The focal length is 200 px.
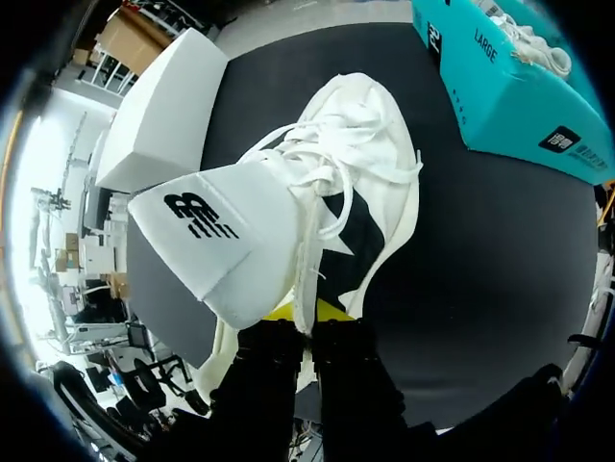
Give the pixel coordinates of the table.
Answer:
(500, 250)

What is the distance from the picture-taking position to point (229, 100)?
314mm

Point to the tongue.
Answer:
(216, 241)

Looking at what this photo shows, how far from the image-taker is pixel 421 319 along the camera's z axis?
0.185 m

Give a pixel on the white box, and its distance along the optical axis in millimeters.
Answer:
(159,125), 218 millimeters

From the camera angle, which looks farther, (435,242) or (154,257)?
(154,257)

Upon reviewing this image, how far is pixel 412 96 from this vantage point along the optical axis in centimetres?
20.2

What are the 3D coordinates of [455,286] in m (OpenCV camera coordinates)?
(0.162, 0.065, 0.174)

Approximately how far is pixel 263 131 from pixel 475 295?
35.7 centimetres

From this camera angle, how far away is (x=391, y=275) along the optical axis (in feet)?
0.664

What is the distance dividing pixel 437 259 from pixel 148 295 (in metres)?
0.601

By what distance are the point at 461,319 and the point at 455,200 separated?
0.136m

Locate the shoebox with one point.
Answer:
(500, 87)

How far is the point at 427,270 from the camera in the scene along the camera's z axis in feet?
0.620

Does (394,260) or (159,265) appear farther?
(159,265)

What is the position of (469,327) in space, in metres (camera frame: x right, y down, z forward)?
(0.188, 0.118, 0.160)

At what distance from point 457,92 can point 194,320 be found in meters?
0.535

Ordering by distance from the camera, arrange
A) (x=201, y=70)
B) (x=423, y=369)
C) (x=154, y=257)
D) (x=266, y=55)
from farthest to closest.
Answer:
1. (x=154, y=257)
2. (x=266, y=55)
3. (x=201, y=70)
4. (x=423, y=369)

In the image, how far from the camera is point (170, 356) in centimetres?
126.6

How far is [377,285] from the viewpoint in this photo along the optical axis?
0.679 feet

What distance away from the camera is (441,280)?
18.2 cm

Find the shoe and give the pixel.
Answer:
(369,192)
